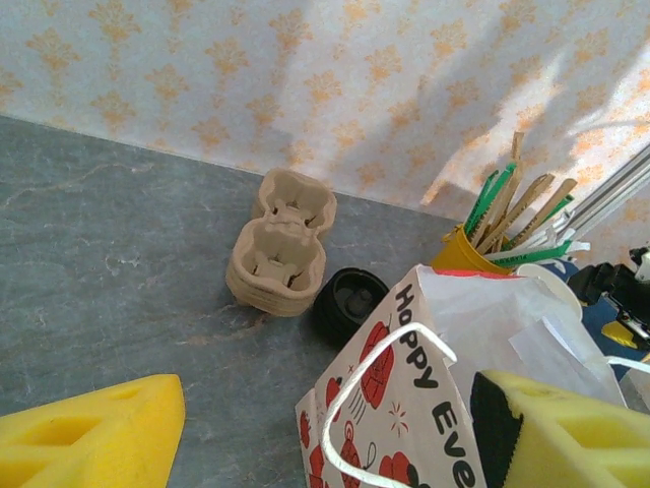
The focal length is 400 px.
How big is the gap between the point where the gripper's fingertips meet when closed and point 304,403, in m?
0.34

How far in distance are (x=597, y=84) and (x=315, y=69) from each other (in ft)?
1.51

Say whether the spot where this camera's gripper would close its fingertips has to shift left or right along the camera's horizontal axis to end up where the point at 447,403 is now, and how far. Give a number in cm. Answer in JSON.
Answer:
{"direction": "right", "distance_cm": 6.4}

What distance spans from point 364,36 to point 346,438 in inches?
19.68

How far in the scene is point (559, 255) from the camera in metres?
0.48

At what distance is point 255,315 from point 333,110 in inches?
13.49

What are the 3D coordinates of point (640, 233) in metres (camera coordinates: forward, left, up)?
(0.760, -0.615, 0.022)

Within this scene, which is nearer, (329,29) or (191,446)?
(191,446)

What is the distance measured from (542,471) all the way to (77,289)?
1.549 feet

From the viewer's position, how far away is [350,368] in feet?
1.04

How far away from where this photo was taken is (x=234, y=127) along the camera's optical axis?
2.067 ft

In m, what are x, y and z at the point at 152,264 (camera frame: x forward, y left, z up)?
(0.482, 0.203, -0.024)

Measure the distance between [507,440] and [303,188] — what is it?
51.0 cm

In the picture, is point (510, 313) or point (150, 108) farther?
point (150, 108)

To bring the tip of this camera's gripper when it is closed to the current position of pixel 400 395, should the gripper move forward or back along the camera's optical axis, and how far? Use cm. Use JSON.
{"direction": "forward", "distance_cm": 14.5}

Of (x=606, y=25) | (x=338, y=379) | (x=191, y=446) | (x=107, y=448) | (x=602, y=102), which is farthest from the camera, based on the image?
(x=602, y=102)

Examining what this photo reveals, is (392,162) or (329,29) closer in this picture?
(329,29)

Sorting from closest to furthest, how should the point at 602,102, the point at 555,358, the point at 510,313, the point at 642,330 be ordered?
1. the point at 555,358
2. the point at 510,313
3. the point at 642,330
4. the point at 602,102

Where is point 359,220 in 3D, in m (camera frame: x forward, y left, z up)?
(0.684, -0.067, 0.042)

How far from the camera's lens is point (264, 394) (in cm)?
43.2

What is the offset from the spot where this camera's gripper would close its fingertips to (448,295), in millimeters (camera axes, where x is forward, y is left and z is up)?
(197, -92, -2)

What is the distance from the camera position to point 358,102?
0.62 meters

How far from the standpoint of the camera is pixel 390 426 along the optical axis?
24.8 cm

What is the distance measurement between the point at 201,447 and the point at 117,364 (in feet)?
0.39

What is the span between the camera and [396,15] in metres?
0.53

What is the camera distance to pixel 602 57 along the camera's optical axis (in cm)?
60.5

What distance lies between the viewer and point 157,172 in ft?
1.92
